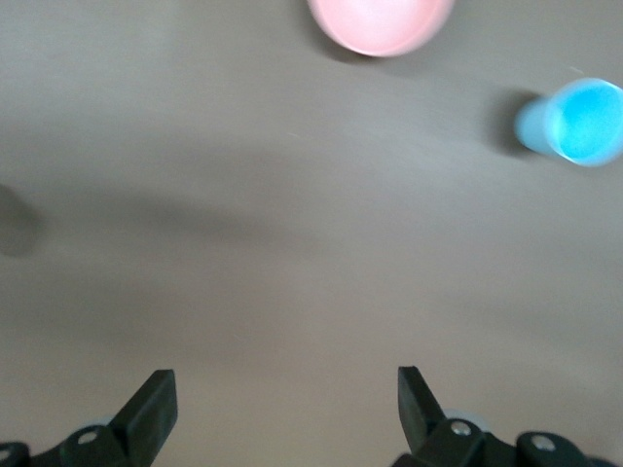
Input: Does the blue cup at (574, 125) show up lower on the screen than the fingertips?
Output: no
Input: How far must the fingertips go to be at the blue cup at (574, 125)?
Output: approx. 43.0 cm
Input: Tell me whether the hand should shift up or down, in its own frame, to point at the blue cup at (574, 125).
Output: up
